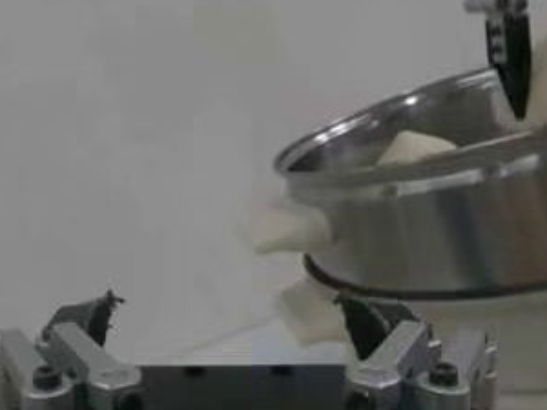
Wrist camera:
(1) Which is further off, pixel (356, 39) or pixel (325, 192)? Tell me briefly.
Solution: Pixel (356, 39), by depth.
(2) Give me the difference in range between pixel (57, 19) and pixel (369, 139), the first being farther. Measure in meters. Tell me briefly.
Solution: Approximately 0.086 meters.
(3) distance camera pixel (199, 184)
Measure in meters. Tell me briefly.
Solution: That's 0.647 meters.
(4) Could you estimate how far pixel (453, 259) is from the camera in meters? Tell me briefly.
Solution: Depth: 0.295 meters.
(5) Pixel (453, 259) and pixel (57, 19): distance in meters? Tell me briefly.
Solution: That's roughly 0.465 meters.
(6) Tell me the distance from the viewpoint to pixel (376, 281). Measure in meters. Tell me briefly.
Solution: About 0.327 meters from the camera.
